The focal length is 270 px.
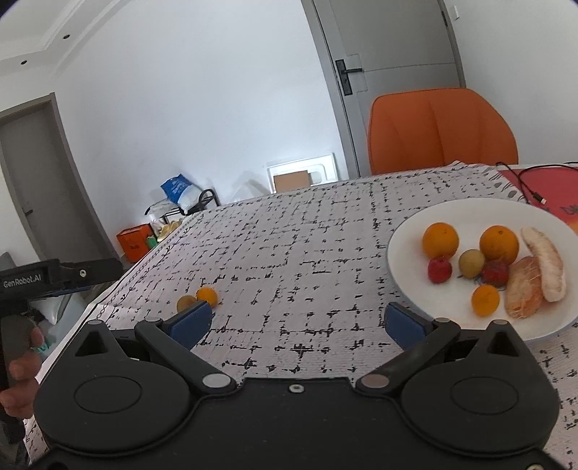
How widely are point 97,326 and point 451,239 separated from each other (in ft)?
0.891

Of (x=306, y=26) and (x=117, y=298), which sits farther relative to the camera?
(x=306, y=26)

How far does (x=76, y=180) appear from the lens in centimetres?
201.0

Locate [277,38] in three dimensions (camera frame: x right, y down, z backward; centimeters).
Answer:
(-12.7, -127.5, -136.1)

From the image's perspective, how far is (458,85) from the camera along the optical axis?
127.4 centimetres

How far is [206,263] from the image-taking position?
0.383 metres

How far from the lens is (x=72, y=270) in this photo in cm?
14.7

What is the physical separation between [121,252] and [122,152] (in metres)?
1.085

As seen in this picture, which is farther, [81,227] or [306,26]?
[81,227]

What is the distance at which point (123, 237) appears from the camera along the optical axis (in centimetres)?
229.0

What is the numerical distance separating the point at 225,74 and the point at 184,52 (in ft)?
1.348

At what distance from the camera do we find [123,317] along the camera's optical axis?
317 millimetres

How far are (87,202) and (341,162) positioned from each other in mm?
2541

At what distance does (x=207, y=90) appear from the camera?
1.626 meters

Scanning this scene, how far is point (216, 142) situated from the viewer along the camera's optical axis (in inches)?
71.64

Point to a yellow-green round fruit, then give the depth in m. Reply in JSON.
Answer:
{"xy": [471, 263], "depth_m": 0.206}

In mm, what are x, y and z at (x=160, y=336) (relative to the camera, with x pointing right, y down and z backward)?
(-43, 31, -74)

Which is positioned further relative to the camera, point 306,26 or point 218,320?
point 306,26
